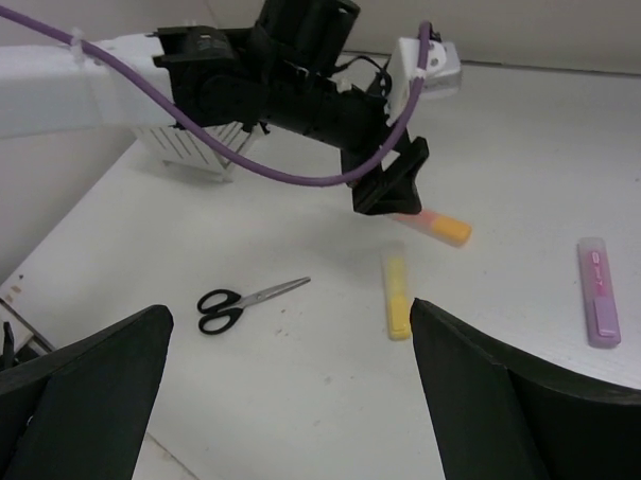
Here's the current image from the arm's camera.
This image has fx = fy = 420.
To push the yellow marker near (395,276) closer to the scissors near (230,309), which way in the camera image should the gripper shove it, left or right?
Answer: Left.
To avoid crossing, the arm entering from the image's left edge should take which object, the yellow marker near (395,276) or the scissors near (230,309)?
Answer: The scissors.
